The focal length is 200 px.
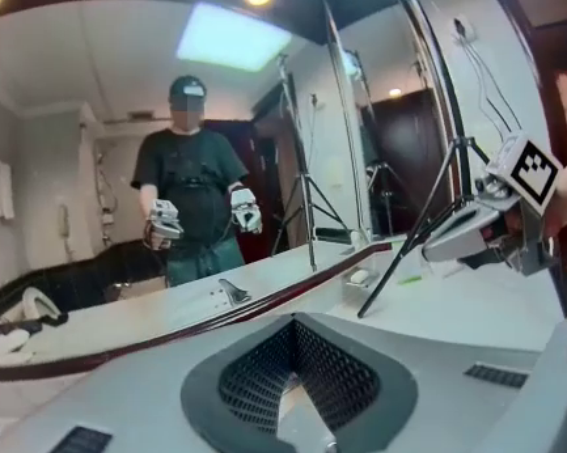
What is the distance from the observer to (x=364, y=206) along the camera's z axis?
0.960m

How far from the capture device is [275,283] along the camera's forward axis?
2.559ft

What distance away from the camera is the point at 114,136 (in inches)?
61.88

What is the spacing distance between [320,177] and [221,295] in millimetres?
807

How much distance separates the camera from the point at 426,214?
1.304ft

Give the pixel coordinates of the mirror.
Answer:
(73,211)

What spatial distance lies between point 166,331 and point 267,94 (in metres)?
1.967

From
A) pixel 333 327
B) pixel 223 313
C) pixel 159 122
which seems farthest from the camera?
pixel 159 122

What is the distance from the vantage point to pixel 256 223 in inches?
31.63

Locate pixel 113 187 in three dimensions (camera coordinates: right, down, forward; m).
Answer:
(-1.725, -0.366, 1.627)

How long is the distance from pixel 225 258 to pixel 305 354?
0.956 meters

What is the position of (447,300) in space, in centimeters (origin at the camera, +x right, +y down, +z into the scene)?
(45.3, 21.4, 43.8)

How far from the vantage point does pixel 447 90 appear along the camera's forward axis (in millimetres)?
323

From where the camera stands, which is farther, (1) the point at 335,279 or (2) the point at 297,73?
(2) the point at 297,73

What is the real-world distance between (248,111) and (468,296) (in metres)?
2.179

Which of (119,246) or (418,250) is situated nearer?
(418,250)

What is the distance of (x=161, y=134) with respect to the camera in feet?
2.584

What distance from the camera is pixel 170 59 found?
3.369 ft
